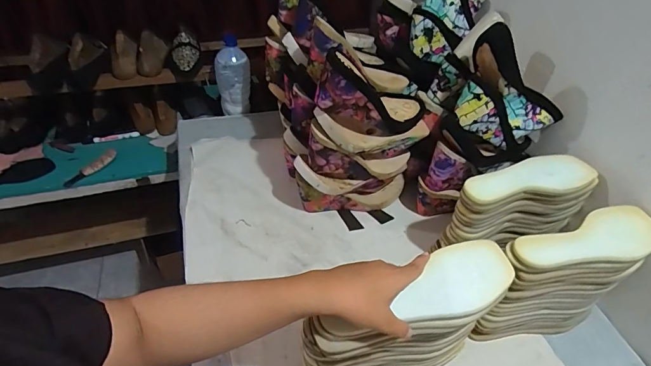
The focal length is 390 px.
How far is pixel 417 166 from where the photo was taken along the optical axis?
81.0 centimetres

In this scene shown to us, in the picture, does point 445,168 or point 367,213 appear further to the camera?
point 367,213

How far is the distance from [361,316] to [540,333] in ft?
1.407

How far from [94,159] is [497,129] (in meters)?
0.955

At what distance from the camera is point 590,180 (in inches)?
24.91

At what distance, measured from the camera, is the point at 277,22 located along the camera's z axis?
0.774 metres

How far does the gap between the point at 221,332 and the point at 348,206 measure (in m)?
0.456

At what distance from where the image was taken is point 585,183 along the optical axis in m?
0.630

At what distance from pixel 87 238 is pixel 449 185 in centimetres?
117.4

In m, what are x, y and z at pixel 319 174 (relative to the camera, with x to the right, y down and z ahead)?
(-0.011, -0.015, 0.703)

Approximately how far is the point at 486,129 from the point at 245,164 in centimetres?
49.4

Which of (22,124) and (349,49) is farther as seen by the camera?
(22,124)

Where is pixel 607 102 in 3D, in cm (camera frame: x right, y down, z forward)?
(45.3, -12.9, 62.6)

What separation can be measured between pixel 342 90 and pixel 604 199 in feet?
1.568

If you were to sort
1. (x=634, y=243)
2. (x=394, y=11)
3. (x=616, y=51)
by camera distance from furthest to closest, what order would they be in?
1. (x=394, y=11)
2. (x=616, y=51)
3. (x=634, y=243)

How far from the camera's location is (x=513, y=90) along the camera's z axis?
63.9 centimetres

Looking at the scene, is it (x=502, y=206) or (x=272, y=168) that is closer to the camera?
(x=502, y=206)

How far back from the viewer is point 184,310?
0.369 meters

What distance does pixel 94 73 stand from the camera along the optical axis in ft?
3.078

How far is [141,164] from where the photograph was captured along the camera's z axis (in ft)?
3.398

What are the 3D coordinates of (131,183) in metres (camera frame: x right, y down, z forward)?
(-0.511, 0.003, 1.025)

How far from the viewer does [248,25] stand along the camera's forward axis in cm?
108.5

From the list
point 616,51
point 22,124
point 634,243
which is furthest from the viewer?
point 22,124
